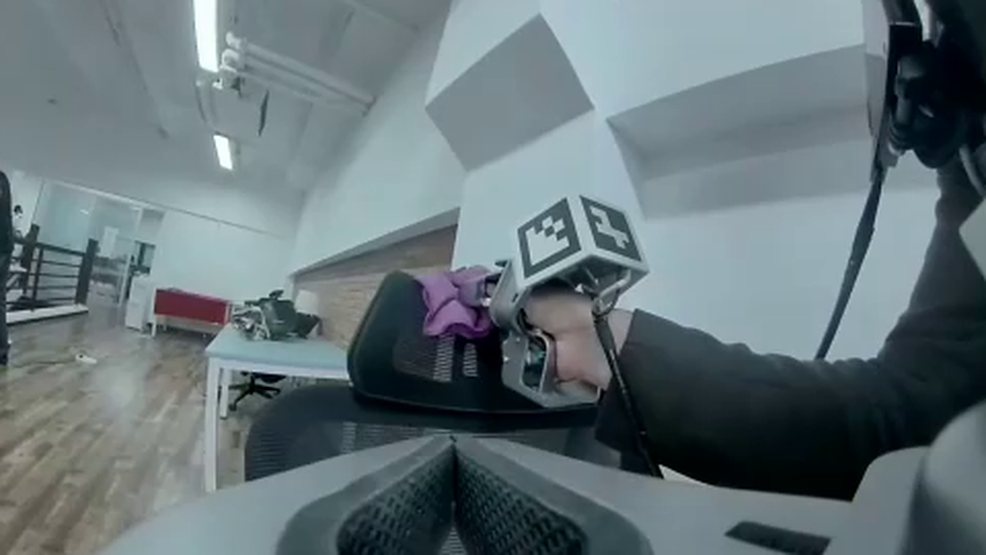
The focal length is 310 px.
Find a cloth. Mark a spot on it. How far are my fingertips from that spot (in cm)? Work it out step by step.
Where the fingertips would meet: pixel (473, 425), depth ≈ 11.0 cm
Cloth: pixel (452, 292), depth ≈ 35.8 cm
Ahead = object depth − fingertip depth = 35.8 − 11.0 = 24.8 cm
Right of the fingertips ≈ -0.7 cm
Down from the fingertips ≈ -4.2 cm
Straight-line distance = √(ahead² + right² + down²) = √(24.8² + (-0.7)² + (-4.2)²) = 25.2 cm
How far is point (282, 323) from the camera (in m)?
1.85
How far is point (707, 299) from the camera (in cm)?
46.9
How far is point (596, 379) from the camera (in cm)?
22.9
